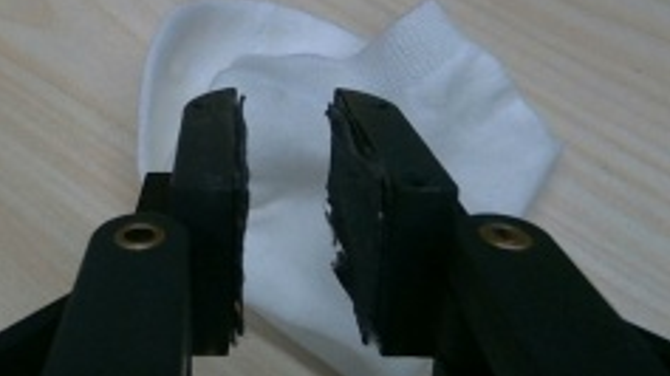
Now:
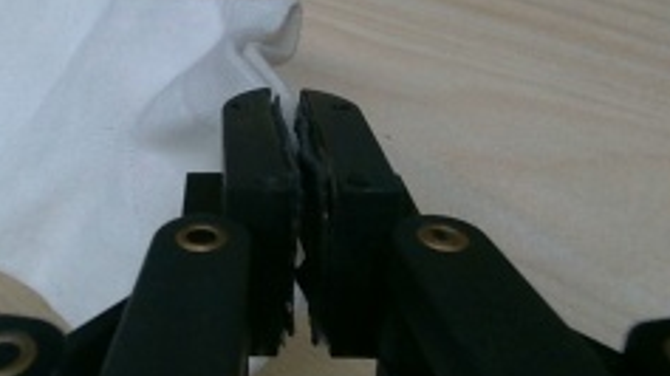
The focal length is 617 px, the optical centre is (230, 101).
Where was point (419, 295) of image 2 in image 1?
on the gripper
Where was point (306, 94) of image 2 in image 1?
on the gripper
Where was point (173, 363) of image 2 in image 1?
on the gripper
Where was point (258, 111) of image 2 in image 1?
on the gripper
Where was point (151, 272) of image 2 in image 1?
on the gripper
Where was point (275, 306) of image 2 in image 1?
on the gripper
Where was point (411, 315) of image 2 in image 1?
on the gripper
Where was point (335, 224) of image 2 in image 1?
on the gripper
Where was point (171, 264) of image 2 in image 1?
on the gripper
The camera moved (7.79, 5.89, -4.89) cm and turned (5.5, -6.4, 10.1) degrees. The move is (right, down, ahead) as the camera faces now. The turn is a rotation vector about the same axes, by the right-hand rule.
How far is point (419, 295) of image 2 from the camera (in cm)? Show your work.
Match in image 1: it moves with the camera, so can't triangulate
Depth: about 6.3 cm
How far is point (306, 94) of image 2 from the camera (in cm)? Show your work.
Match in image 1: it moves with the camera, so can't triangulate
Depth: about 10.3 cm
